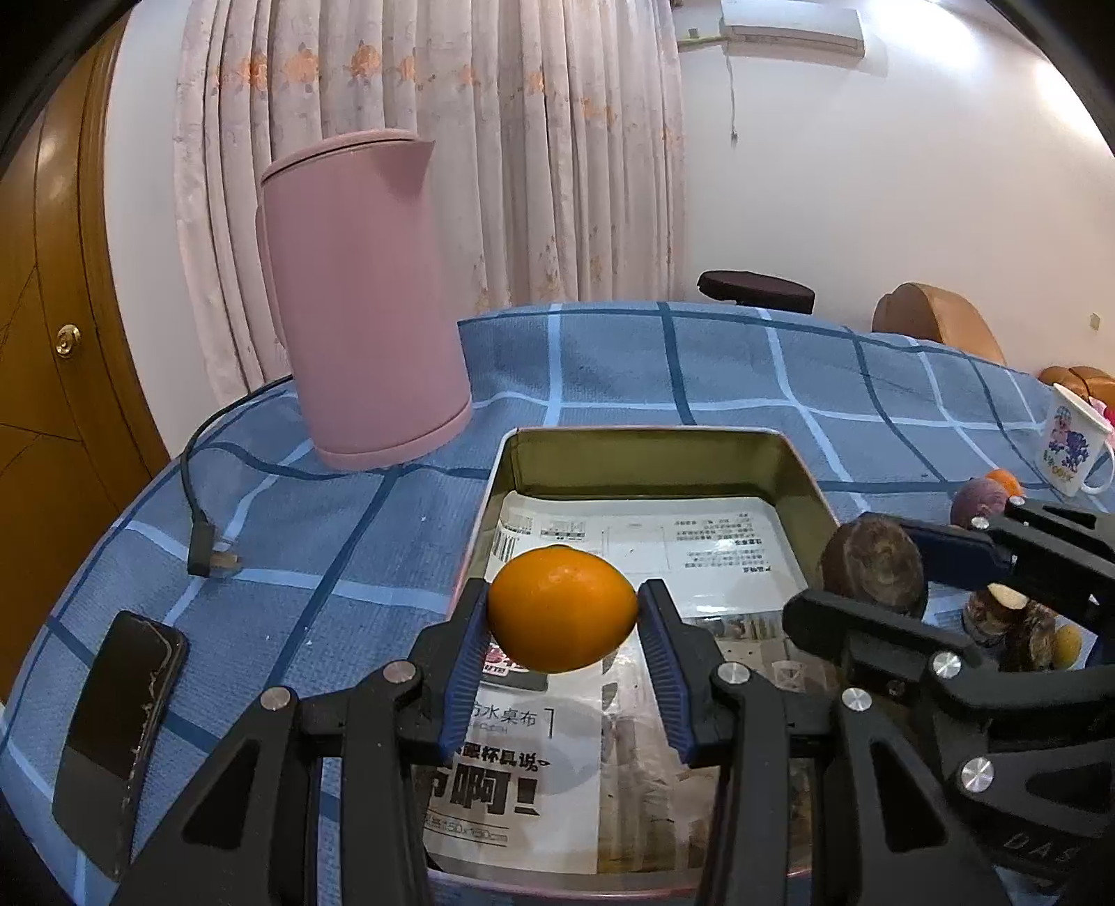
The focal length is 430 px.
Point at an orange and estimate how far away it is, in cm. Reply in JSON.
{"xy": [563, 608], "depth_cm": 9.8}
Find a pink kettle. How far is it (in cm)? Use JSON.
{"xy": [350, 259], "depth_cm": 20.8}
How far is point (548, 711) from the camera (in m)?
0.139
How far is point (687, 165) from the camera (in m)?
1.947
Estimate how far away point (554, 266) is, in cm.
127.2
